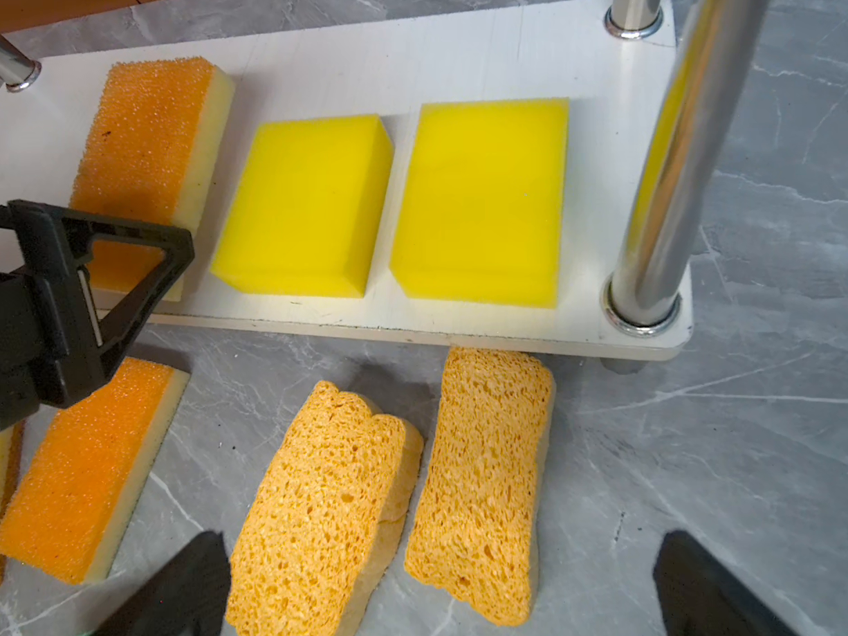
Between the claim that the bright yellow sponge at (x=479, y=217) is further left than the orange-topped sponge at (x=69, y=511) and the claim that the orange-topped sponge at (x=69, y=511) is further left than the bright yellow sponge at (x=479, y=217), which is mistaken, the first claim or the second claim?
the first claim
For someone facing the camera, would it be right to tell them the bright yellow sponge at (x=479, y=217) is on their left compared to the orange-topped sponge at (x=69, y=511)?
yes
